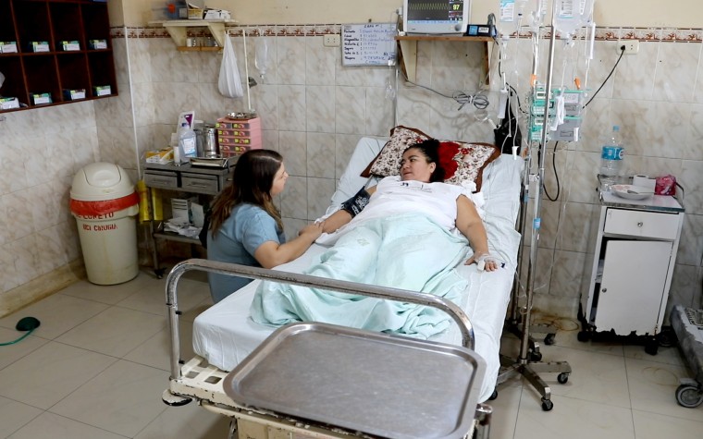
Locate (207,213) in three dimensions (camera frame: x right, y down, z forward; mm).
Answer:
(-623, -24, 2623)

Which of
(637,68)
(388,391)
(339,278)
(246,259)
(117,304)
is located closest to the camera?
(388,391)

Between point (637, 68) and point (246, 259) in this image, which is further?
point (637, 68)

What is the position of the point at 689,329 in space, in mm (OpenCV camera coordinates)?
(1599, 521, 2865)

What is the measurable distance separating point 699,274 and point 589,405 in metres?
1.08

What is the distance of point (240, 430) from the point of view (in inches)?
70.5

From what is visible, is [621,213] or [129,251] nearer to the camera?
[621,213]

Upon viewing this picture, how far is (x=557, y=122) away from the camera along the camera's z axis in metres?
2.54

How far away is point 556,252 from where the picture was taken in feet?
11.2

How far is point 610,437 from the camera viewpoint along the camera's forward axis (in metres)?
2.42

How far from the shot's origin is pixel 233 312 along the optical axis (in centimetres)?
201

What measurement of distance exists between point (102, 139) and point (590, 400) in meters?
3.32

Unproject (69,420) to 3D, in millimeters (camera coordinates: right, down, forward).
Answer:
(-1179, 844, 2535)

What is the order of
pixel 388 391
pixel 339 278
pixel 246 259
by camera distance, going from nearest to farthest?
1. pixel 388 391
2. pixel 339 278
3. pixel 246 259

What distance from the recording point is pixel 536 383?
2676 millimetres

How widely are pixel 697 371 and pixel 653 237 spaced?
63 centimetres

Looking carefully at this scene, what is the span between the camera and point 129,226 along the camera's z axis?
3.88m

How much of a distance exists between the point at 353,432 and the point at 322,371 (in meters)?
0.19

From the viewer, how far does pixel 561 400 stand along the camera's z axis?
2.67m

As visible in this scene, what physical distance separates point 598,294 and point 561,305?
48 cm

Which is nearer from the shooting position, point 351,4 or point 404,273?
point 404,273

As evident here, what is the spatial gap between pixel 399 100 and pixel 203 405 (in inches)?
91.8

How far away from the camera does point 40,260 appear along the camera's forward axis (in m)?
3.73
